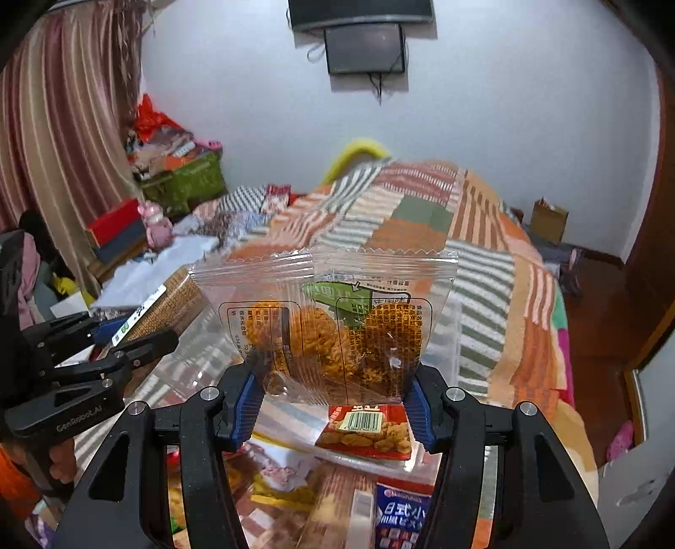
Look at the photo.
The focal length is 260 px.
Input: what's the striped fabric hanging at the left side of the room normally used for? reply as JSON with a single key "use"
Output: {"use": "covering a window to block light and give privacy"}
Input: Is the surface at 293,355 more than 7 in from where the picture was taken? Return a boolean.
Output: False
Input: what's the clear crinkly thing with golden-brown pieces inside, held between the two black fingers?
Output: It's a clear plastic packet of golden-brown snacks.
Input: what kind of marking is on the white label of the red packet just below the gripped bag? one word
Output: barcode
